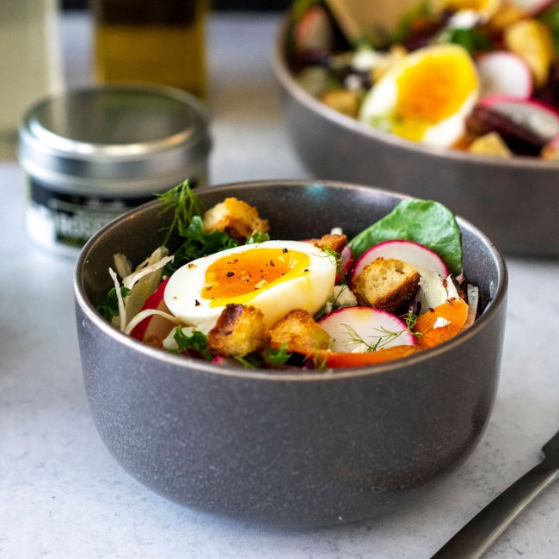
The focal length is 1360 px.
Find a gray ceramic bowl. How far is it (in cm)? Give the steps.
Pixel: (288, 411)
Edges: (85, 377), (491, 401)
Apparent size = sqrt((491 - 85)^2 + (401 - 377)^2) = 407 px
True size ≈ 12.2 cm
Distance from the camera = focal length * true size / apparent size = 1360 * 12.2 / 407 = 40.8 cm
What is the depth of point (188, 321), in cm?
44.9
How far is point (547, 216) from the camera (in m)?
0.581
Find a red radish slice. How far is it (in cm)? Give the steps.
Pixel: (402, 254)
Edges: (361, 254), (441, 259)
Apparent size = sqrt((441 - 361)^2 + (259 - 254)^2) = 80 px
True size ≈ 2.8 cm
Distance from the camera = focal length * true size / apparent size = 1360 * 2.8 / 80 = 47.6 cm
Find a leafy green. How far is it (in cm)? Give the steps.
Pixel: (416, 230)
Edges: (356, 235), (461, 234)
Apparent size = sqrt((461 - 356)^2 + (235 - 234)^2) = 105 px
True size ≈ 3.7 cm
Distance from the camera = focal length * true size / apparent size = 1360 * 3.7 / 105 = 47.9 cm
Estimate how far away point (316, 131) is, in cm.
63.4
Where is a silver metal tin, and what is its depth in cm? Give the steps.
Pixel: (106, 156)
Edges: (28, 198), (204, 107)
Apparent size = sqrt((204 - 28)^2 + (198 - 107)^2) = 198 px
True size ≈ 8.8 cm
Distance from the camera = focal length * true size / apparent size = 1360 * 8.8 / 198 = 60.4 cm
